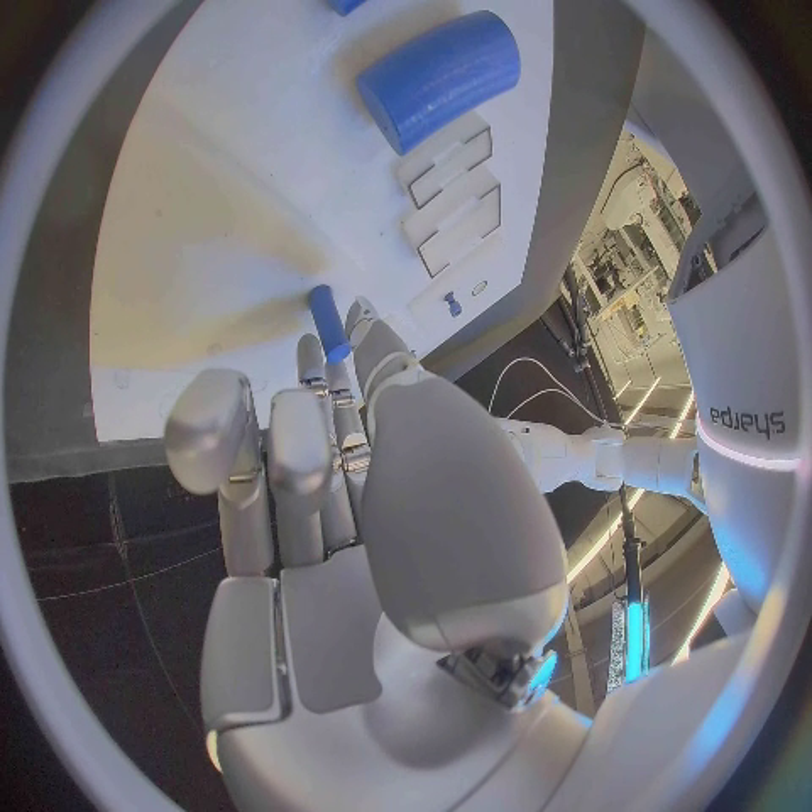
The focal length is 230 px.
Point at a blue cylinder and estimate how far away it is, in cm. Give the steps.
Position in the image: (322, 305)
Edge pixels: (316, 286), (340, 359)
Span in pixels = sqrt((340 - 316)^2 + (359 - 286)^2) = 77 px
Actual span: about 4.4 cm
Distance = focal length * actual span / span in pixels = 230 * 4.4 / 77 = 13.1 cm
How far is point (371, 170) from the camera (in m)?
0.10
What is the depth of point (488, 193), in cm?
11.8
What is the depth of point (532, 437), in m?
0.36
